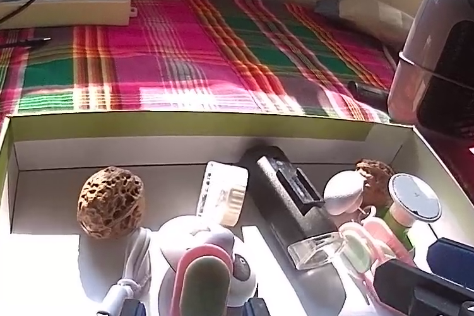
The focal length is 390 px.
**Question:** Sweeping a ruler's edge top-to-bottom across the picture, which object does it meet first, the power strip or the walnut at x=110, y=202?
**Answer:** the power strip

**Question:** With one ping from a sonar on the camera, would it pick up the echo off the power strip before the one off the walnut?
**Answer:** no

